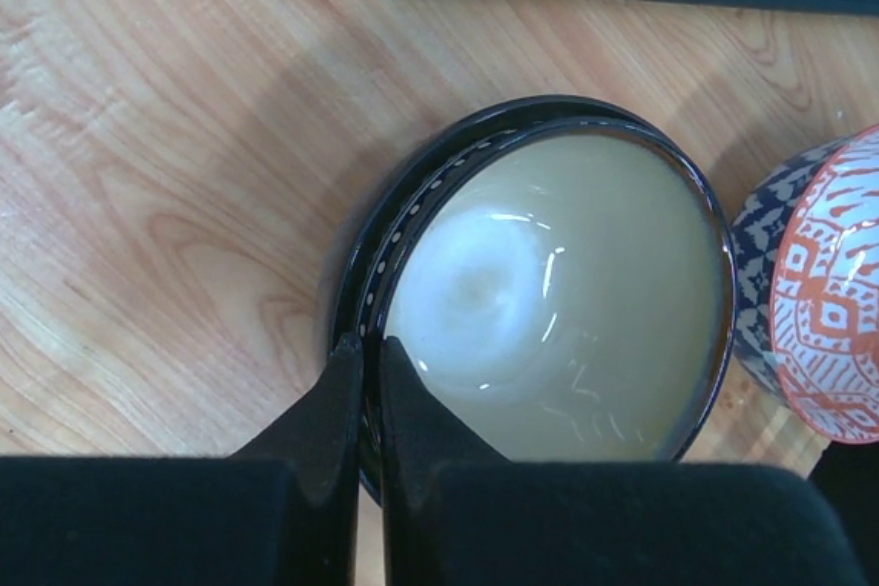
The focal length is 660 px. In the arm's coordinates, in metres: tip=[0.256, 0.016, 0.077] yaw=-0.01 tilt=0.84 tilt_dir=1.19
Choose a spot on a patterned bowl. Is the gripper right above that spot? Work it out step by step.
Patterned bowl: pixel (861, 226)
Where the gripper would land: (291, 301)
Gap right in the image ≈ 0.240 m
Gap up in the image ≈ 0.024 m
Image right, in the arm's axes = (cos(yaw), sin(yaw)) = (cos(-0.01), sin(-0.01)) = (1.000, -0.010)
Image up, in the arm's axes = (-sin(yaw), cos(yaw)) = (0.010, 1.000)
Move = gap right × image right + gap up × image up = 0.240 × (1.000, -0.010) + 0.024 × (0.010, 1.000) = (0.240, 0.022) m
Target = tip + move = (0.256, 0.016) + (0.240, 0.022) = (0.496, 0.038) m
Distance to move = √(0.240² + 0.022²) = 0.241 m
Lined up (within 0.02 m)? 0.241 ≥ 0.02, so no
